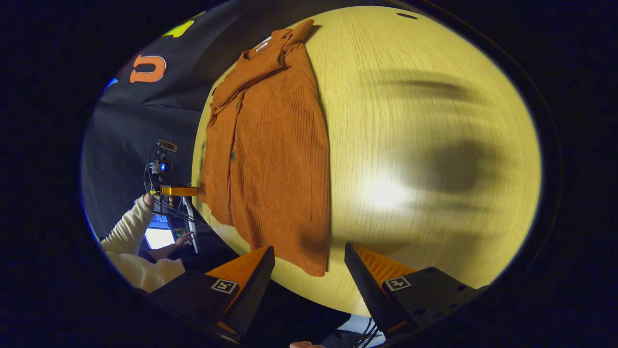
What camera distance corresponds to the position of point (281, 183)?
0.20 metres

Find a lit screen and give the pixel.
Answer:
[158, 238]

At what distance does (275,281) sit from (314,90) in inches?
13.97

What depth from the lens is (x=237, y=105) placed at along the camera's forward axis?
279 millimetres

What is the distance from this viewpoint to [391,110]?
0.410 ft

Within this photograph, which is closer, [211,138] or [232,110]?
[232,110]

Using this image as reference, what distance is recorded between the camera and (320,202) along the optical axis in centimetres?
16.5

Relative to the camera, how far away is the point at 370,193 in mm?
140

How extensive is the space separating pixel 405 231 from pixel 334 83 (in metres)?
0.21

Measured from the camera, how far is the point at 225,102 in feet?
1.05

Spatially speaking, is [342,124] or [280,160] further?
[280,160]

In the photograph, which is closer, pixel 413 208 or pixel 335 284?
pixel 413 208

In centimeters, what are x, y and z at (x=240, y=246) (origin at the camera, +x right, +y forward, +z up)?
(-15.1, 28.2, -16.8)

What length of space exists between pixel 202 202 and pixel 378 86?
57.7 cm

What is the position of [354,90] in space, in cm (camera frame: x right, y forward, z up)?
(5.2, 14.7, 11.5)

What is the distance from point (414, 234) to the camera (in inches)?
4.35

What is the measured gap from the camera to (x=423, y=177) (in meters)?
0.11

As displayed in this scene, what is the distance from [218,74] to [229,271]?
0.91 m
